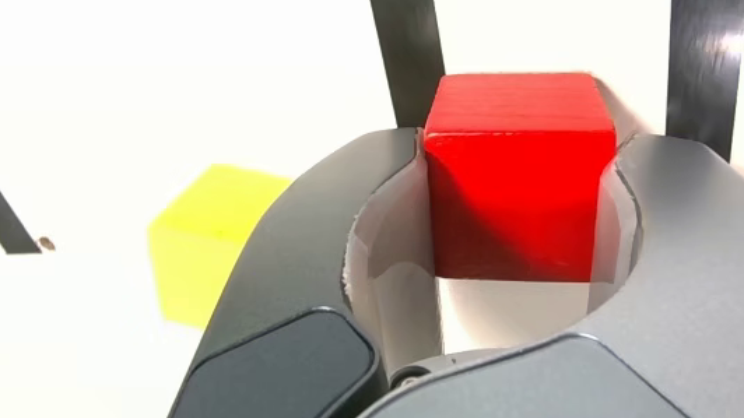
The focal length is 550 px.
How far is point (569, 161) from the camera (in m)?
0.11
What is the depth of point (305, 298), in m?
0.08
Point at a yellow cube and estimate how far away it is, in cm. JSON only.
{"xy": [197, 238], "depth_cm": 15.9}
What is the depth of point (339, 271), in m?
0.08
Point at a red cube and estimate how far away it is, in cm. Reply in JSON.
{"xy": [520, 144], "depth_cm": 11.0}
